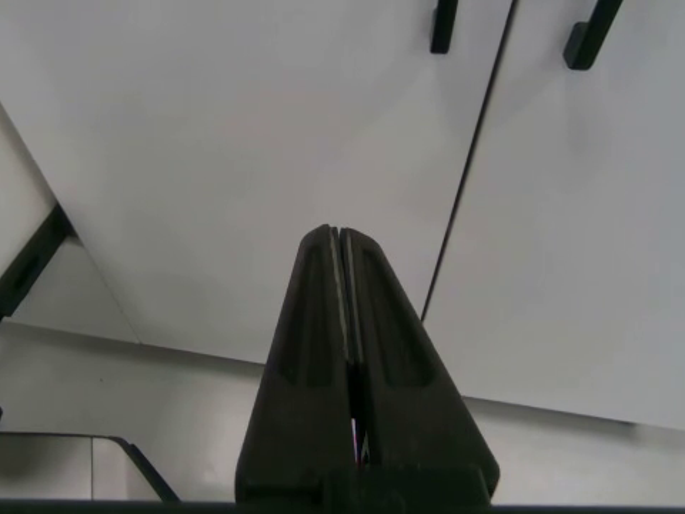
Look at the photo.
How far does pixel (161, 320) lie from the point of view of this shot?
Around 607 millimetres.

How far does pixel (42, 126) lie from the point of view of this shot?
Around 381 millimetres.

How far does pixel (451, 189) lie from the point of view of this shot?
Around 395 millimetres.

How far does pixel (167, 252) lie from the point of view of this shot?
Around 494 millimetres.

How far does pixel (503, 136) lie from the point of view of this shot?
Around 354 millimetres.

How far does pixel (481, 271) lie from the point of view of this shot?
Around 469 millimetres.

